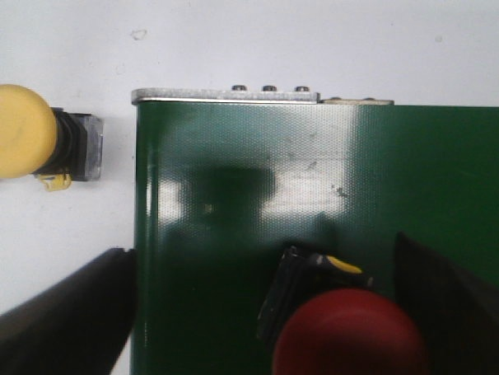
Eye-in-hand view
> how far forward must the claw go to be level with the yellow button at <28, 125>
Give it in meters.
0.065 meters
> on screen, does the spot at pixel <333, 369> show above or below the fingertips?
Below
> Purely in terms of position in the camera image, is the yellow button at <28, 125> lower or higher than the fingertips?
Higher
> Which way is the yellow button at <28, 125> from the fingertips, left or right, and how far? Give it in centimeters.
Left 9.3 centimeters
